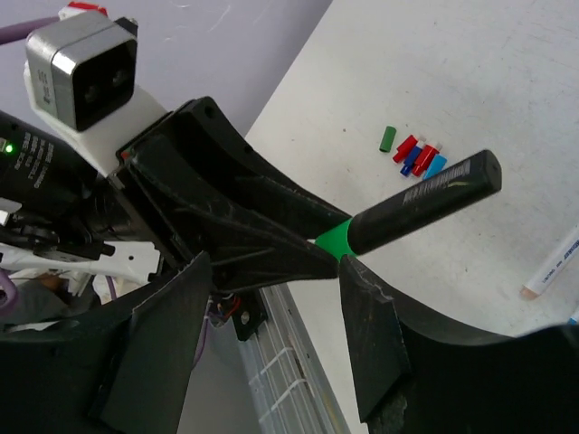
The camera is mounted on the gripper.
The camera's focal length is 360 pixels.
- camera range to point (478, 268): 31.5 cm
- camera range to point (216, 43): 65.1 cm
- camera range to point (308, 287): 47.5 cm
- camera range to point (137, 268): 48.7 cm
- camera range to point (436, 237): 35.4 cm
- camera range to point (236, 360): 55.7 cm
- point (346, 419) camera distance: 37.5 cm
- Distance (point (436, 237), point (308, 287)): 18.6 cm
